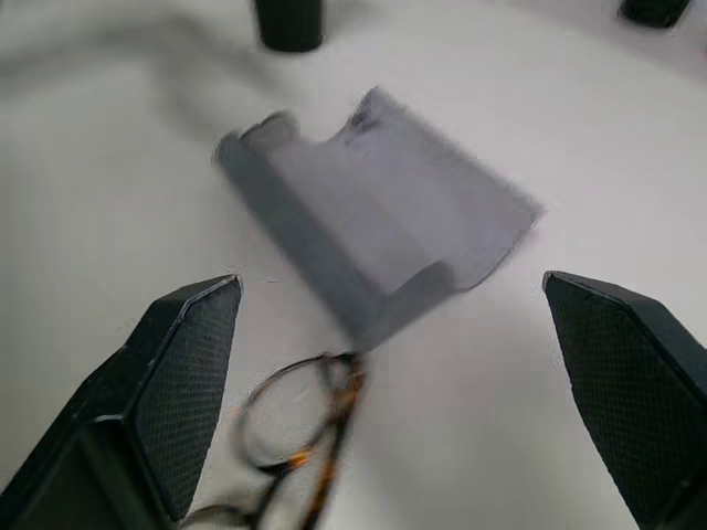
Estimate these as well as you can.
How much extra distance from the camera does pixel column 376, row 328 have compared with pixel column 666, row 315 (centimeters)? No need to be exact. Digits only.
13
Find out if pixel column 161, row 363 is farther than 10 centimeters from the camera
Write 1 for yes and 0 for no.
0
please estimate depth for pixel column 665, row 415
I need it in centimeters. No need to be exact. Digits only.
6
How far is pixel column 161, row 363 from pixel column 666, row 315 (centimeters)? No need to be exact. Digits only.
8
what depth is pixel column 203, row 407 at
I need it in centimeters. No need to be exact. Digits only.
8
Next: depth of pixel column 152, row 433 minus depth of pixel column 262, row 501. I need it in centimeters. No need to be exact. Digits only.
-10
